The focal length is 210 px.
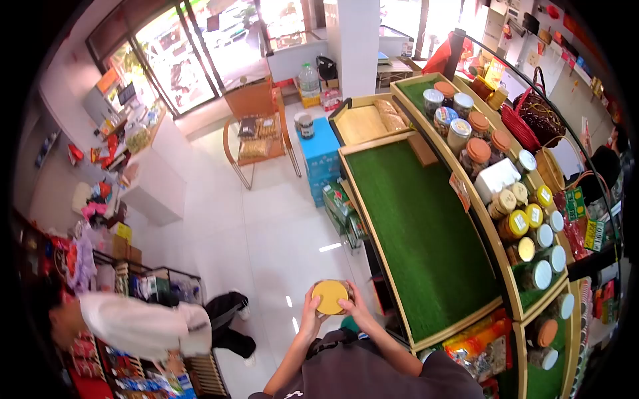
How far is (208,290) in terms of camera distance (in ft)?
5.012

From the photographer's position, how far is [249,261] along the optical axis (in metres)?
1.647

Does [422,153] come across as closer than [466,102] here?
No

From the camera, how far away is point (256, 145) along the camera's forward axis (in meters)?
1.533

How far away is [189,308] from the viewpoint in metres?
0.683

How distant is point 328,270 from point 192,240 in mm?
1435

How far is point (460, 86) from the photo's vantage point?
787 millimetres

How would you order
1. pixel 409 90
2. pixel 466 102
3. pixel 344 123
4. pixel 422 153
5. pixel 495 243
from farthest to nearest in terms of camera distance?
pixel 344 123
pixel 422 153
pixel 409 90
pixel 466 102
pixel 495 243

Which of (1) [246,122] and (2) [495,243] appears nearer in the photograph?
(2) [495,243]

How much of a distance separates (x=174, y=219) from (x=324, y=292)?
222.1cm

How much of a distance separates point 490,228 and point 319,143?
1090 mm

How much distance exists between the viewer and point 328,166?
4.606 feet

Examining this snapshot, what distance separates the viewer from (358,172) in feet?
3.911

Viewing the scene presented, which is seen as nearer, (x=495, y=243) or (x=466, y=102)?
(x=495, y=243)

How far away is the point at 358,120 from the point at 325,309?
55.45 inches

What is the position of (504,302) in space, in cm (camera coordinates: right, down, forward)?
(67.6, 35.3, 48.8)

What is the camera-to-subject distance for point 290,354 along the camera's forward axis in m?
0.412

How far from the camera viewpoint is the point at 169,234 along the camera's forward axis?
1795 mm

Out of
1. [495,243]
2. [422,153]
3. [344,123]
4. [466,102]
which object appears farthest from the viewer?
[344,123]

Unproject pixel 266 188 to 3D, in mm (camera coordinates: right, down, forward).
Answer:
(-594, -207, 1977)

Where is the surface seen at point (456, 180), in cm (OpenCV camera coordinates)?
(49.3, -11.0, 65.8)

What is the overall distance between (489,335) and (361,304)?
2.648ft

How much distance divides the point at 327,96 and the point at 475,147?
218.1 centimetres
